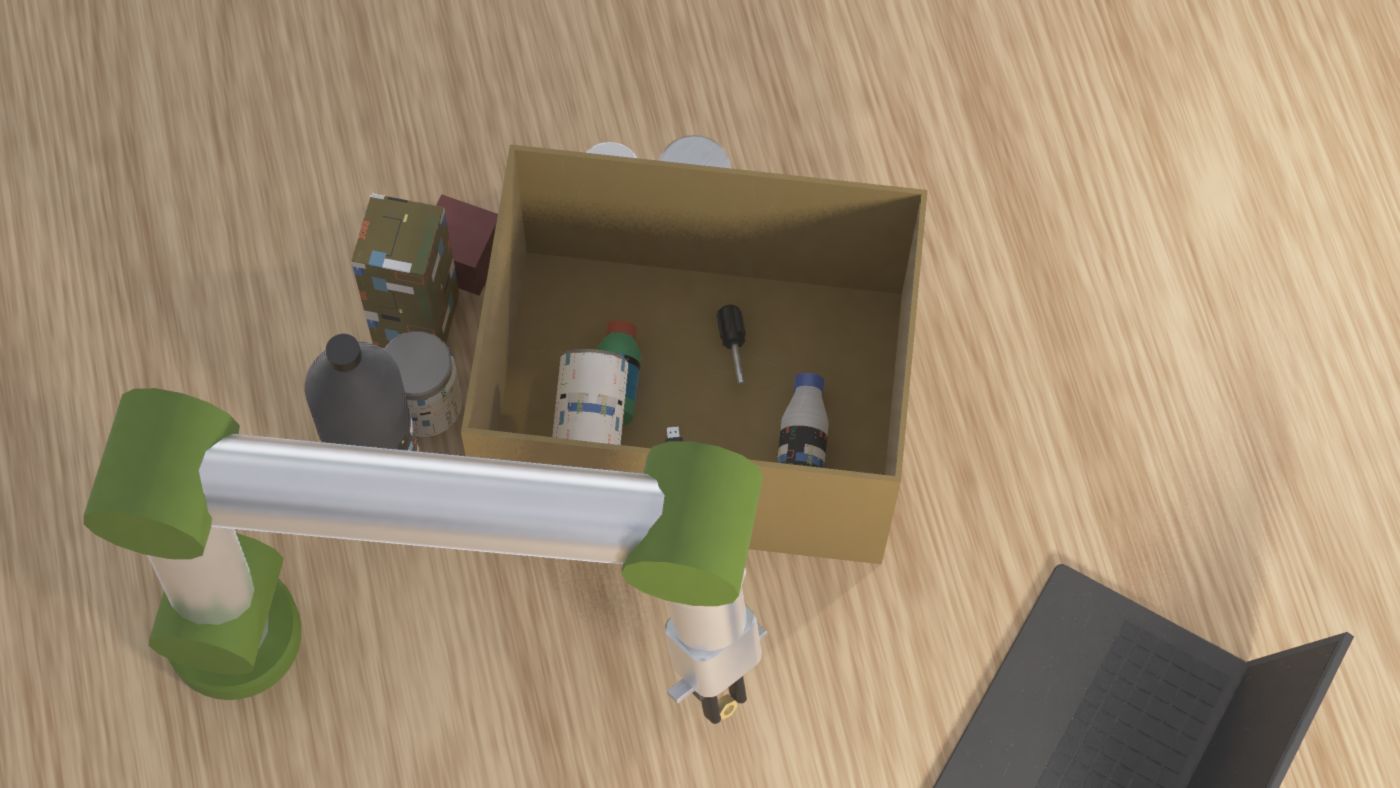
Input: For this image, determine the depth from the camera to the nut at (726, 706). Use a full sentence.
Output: The distance between the camera and the nut at (726, 706) comes out to 2.27 meters.
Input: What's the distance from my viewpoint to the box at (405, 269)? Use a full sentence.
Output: The box at (405, 269) sits 2.33 meters from the camera.
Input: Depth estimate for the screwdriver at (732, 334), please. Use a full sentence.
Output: By my estimate, the screwdriver at (732, 334) is 2.49 meters from the camera.
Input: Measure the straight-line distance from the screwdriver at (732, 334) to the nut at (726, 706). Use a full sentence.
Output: The screwdriver at (732, 334) and the nut at (726, 706) are 0.41 meters apart.
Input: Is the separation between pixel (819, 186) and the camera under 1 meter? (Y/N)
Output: N.
